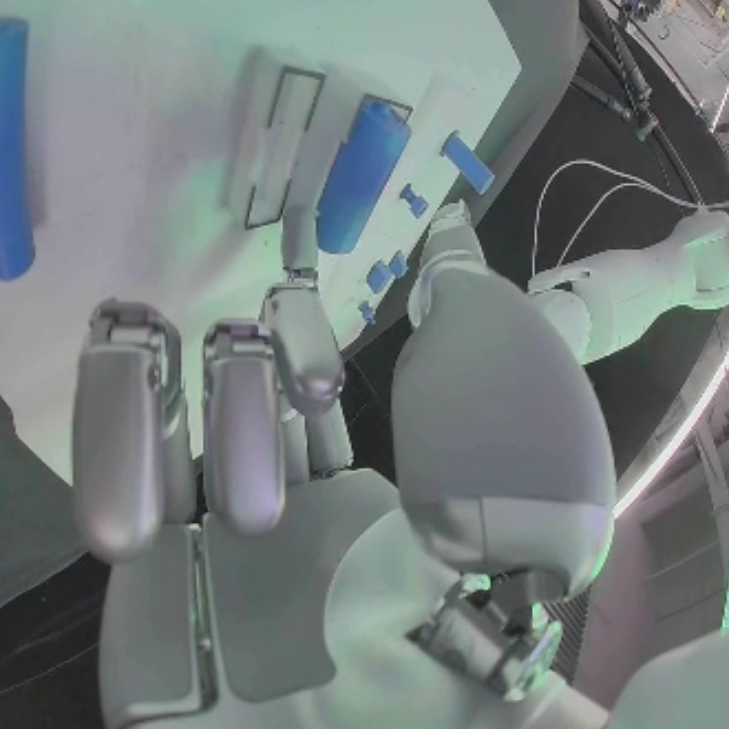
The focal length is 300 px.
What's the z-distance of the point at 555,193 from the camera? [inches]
That's 22.4 inches.
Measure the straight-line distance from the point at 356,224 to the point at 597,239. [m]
That's roughly 0.767 meters.
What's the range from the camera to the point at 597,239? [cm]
It's roughly 58.5 centimeters from the lens.
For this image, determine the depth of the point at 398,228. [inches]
It's about 10.2 inches away.
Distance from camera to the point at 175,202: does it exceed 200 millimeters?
Nope.
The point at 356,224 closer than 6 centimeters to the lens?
Nope.
